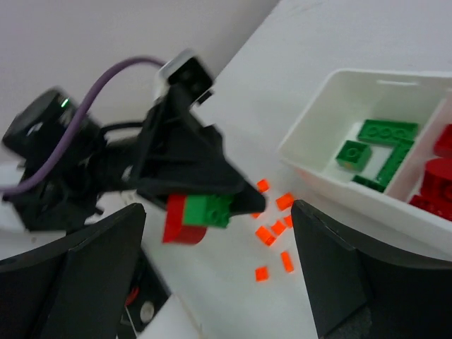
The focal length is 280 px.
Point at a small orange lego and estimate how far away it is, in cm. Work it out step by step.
Pixel: (263, 233)
Edge pixels: (258, 229), (272, 243)
Span in pixels = √((272 - 258)² + (243 - 229)²) = 20 px
True span ≈ 2.7 cm
Depth = focal length · true span / span in pixels = 280 · 2.7 / 20 = 37.8 cm
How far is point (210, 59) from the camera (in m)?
0.751
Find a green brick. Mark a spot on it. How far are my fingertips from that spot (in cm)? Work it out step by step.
Where the fingertips would meet: pixel (217, 207), depth ≈ 14.9 cm
Green brick: pixel (203, 210), depth ≈ 20.0 cm
Forward = object depth - fingertip depth = 20.0 - 14.9 = 5.1 cm
Right of the fingertips ≈ -1.2 cm
Down from the fingertips ≈ 0.8 cm
Straight-line distance = √(forward² + right² + down²) = √(5.1² + (-1.2)² + 0.8²) = 5.3 cm
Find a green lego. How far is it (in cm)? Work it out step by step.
Pixel: (354, 155)
Edge pixels: (341, 148), (367, 161)
Span in pixels = √((367 - 341)² + (161 - 148)²) = 29 px
True span ≈ 3.6 cm
Depth = focal length · true span / span in pixels = 280 · 3.6 / 29 = 34.8 cm
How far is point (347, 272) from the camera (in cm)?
8.1
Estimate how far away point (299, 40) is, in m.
0.578
